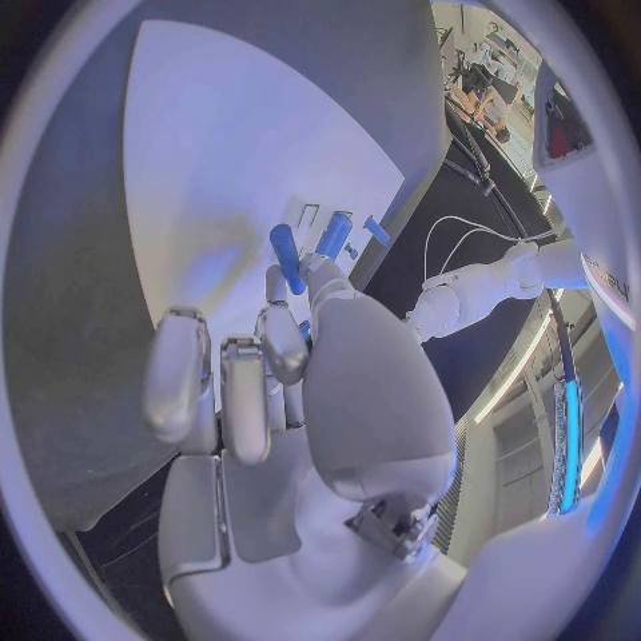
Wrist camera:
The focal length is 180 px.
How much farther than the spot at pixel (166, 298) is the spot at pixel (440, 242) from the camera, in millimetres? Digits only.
510
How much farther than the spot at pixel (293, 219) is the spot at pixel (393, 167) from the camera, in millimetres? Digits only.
75
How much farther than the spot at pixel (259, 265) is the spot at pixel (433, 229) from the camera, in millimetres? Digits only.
451
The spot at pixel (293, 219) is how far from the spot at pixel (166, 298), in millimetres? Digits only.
110
